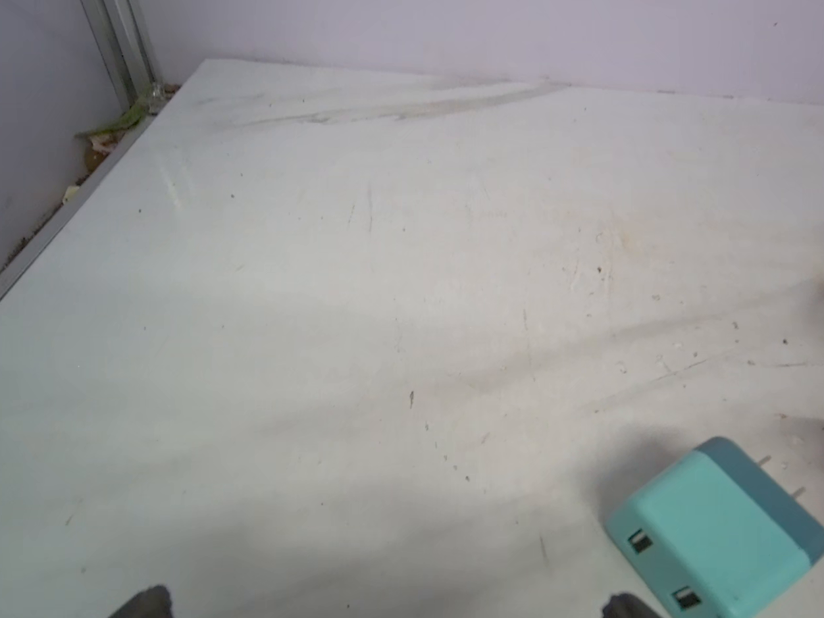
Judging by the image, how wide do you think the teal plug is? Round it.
approximately 0.05 m
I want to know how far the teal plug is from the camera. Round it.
approximately 0.13 m
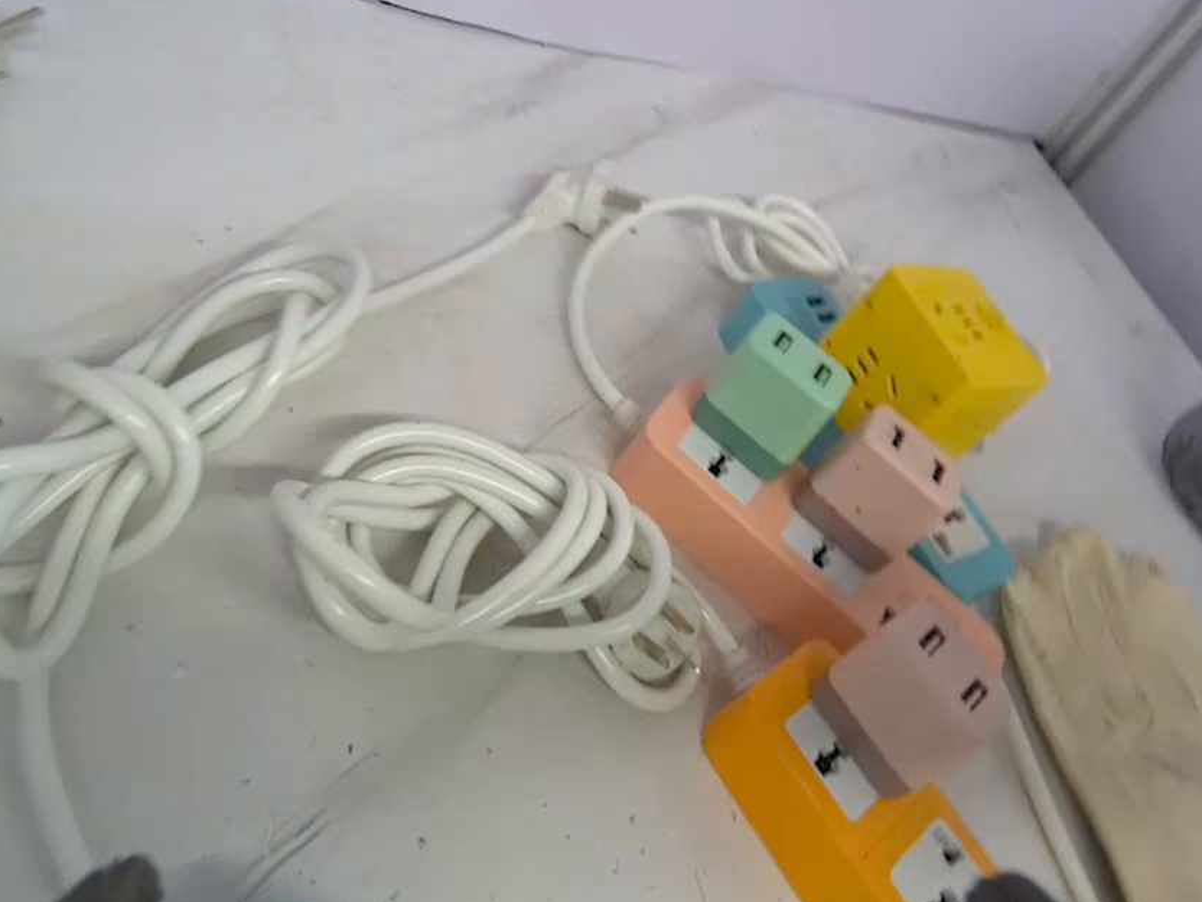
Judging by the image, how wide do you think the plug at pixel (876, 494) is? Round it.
approximately 0.04 m
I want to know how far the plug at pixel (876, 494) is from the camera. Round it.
approximately 0.35 m
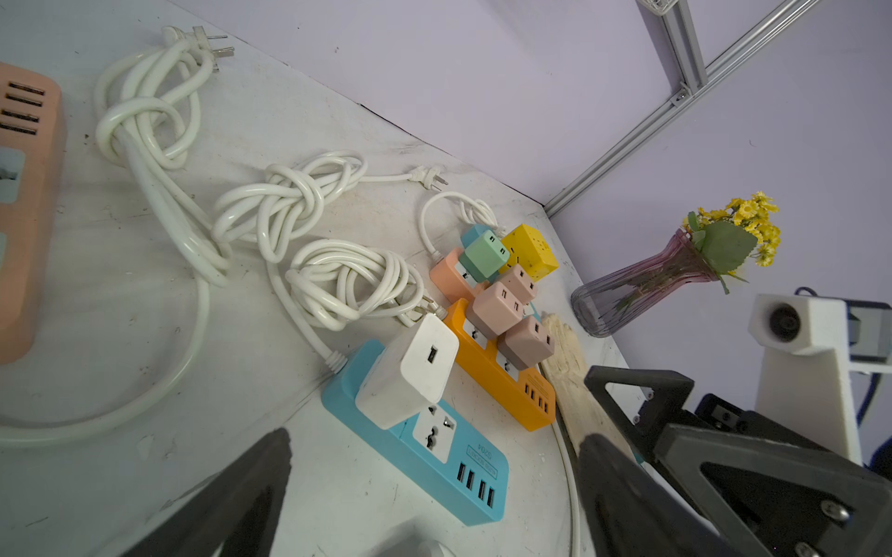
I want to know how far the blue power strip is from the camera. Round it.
approximately 0.23 m
